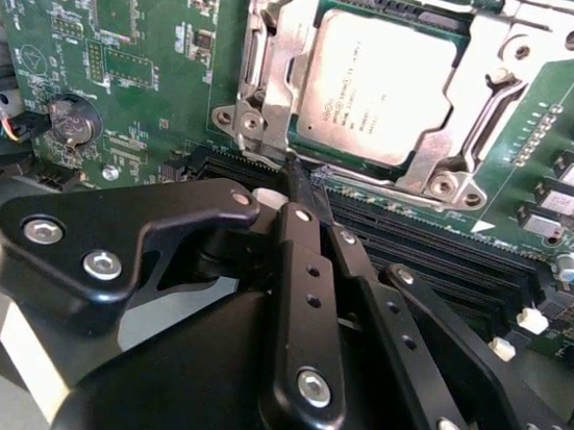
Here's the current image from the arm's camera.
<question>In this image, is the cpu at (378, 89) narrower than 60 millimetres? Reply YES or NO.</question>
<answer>YES</answer>
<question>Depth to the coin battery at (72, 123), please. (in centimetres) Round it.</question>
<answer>17 centimetres</answer>
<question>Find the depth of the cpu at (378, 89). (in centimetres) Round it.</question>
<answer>12 centimetres</answer>
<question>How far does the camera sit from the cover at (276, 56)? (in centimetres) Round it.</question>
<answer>13 centimetres</answer>
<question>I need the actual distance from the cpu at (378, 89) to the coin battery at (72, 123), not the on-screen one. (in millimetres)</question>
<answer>126 millimetres</answer>
